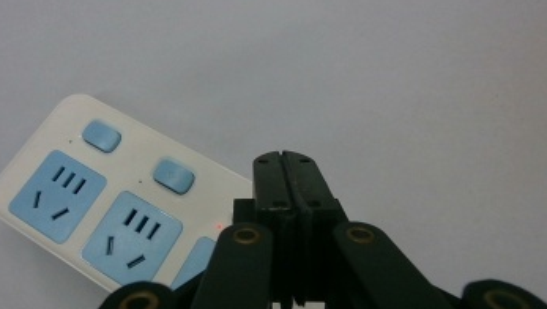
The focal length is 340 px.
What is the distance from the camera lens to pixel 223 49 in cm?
21.5

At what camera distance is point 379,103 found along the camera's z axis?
0.20 meters

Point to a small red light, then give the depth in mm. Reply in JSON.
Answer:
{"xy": [141, 182], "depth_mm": 152}

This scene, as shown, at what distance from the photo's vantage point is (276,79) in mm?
208

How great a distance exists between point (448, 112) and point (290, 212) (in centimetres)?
16.4

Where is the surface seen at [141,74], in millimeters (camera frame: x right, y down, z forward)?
(-82, -49, 207)

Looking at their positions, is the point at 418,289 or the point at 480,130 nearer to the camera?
the point at 418,289

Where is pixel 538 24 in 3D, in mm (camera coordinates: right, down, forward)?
(170, -84, 229)

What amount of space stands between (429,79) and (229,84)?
0.397 ft

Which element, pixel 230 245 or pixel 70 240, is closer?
pixel 230 245

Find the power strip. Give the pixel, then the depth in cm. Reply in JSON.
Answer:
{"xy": [30, 180], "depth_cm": 15.1}

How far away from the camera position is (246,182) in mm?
156

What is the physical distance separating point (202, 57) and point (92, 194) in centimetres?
10.7

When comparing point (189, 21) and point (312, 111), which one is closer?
point (312, 111)

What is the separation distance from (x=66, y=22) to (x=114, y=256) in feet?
0.55

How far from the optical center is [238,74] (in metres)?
0.21

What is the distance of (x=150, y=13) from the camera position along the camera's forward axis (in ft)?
0.73

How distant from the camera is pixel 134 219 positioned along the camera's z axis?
147 mm

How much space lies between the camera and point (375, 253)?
6.7 cm
